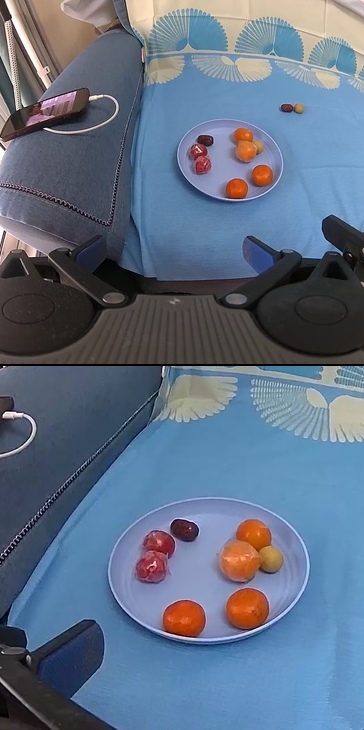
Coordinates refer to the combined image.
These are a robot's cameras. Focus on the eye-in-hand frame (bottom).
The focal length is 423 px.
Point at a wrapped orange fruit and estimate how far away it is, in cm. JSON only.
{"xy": [239, 560], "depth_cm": 40.8}
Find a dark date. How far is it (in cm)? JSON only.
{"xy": [184, 529], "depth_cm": 46.0}
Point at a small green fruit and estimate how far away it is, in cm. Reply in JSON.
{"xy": [272, 558], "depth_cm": 42.3}
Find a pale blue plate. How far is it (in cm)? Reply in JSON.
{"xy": [126, 594], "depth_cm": 40.3}
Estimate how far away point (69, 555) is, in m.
0.44
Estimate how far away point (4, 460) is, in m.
0.38
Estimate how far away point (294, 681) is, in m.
0.34
